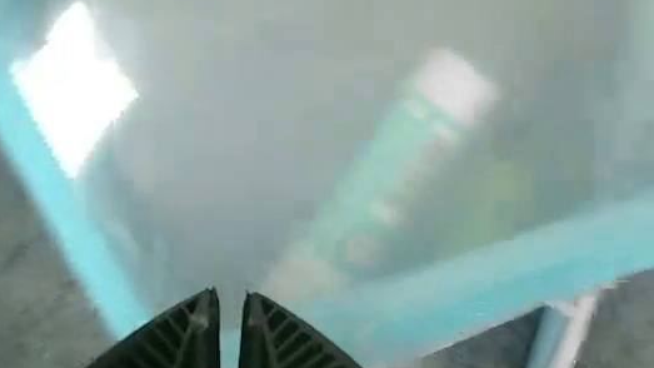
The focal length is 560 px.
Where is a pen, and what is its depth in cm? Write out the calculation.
Pixel: (555, 353)
Edge pixels: (533, 347), (575, 361)
Size in the image = sqrt((575 - 533)^2 + (361 - 347)^2) = 44 px
Physical size ≈ 1.4 cm
Depth = focal length * physical size / size in the image = 560 * 1.4 / 44 = 17.8 cm
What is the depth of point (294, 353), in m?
0.11
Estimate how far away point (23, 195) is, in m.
0.16
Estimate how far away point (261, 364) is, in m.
0.12
